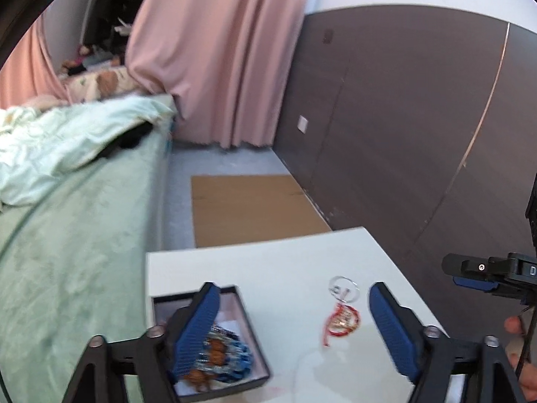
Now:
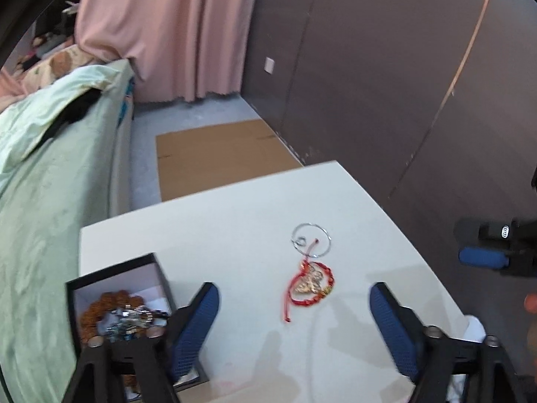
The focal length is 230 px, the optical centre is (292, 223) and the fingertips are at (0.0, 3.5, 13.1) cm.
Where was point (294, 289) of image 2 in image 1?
[331, 324]
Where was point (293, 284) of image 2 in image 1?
[330, 320]
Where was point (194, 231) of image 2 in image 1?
[254, 273]
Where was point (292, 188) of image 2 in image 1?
[330, 248]
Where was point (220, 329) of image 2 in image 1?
[274, 348]
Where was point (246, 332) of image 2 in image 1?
[295, 352]
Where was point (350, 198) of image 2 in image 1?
[374, 259]
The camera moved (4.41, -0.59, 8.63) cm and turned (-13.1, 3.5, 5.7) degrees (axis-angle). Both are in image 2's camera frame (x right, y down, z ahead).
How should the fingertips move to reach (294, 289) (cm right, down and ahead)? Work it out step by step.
Match in image 1: (331, 324)
Lens distortion: too large to triangulate
Estimated depth ~ 24.6 cm
Right of the camera ~ 0.2 cm
Down from the camera ~ 7.3 cm
Offset = (right, down, depth) - fingertips = (0.2, 7.3, 24.6) - (0.0, 3.5, 13.1) = (0.2, 3.8, 11.5) cm
Between the fingers? no
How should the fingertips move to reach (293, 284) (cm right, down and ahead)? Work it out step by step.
Match in image 1: (330, 320)
Lens distortion: too large to triangulate
Estimated depth ~ 24.9 cm
Right of the camera ~ 0.0 cm
Down from the camera ~ 6.8 cm
Offset = (right, down, depth) - fingertips = (0.0, 6.8, 24.9) - (0.0, 3.5, 13.1) = (0.0, 3.3, 11.8) cm
Between the fingers? no
